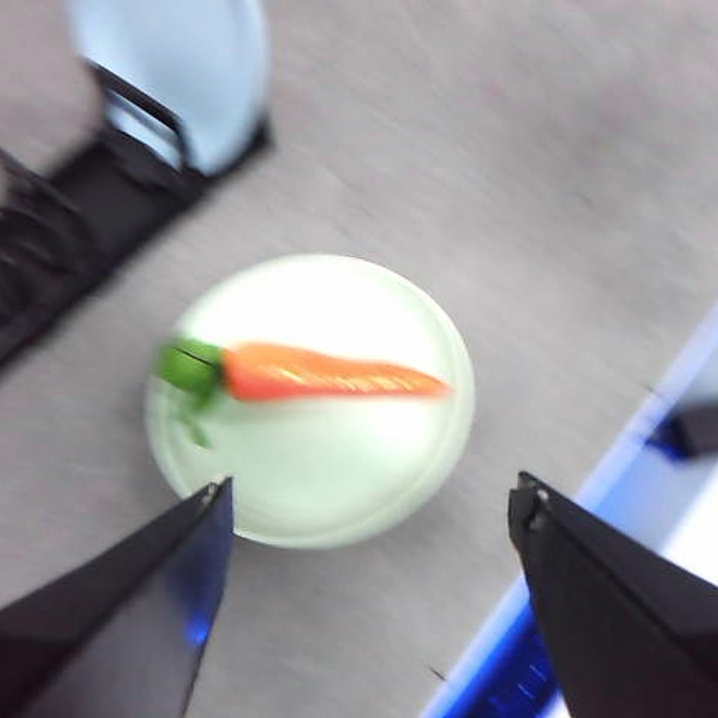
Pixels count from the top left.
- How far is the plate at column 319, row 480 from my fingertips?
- The separation between the fingertips and the plate at column 319, row 480 measures 11.7 in.
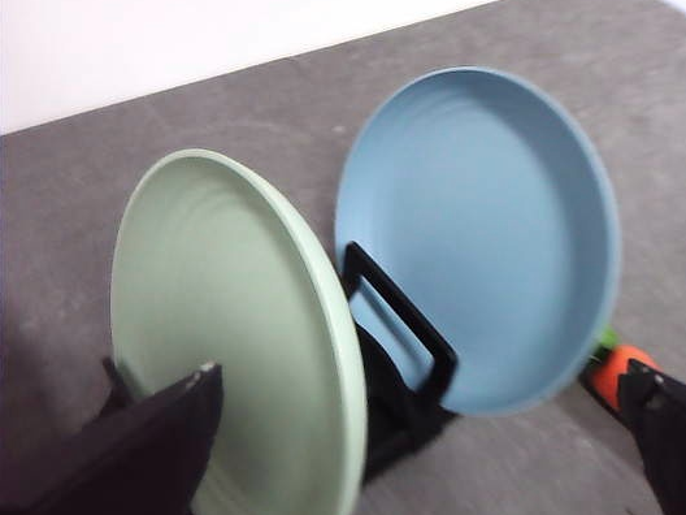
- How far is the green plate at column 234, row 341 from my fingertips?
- The separation between the fingertips and the green plate at column 234, row 341 measures 7.4 in.
